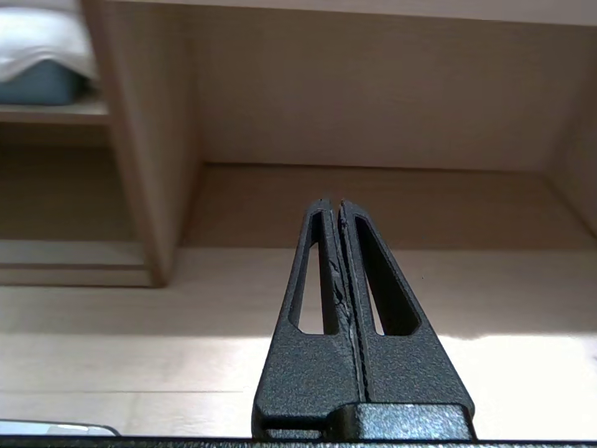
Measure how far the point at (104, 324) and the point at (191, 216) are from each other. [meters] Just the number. 0.37
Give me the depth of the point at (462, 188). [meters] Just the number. 1.26
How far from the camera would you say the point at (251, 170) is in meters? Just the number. 1.28
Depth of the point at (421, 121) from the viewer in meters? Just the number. 1.22
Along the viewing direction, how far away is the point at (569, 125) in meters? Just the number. 1.23
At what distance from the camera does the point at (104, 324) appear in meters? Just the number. 0.85
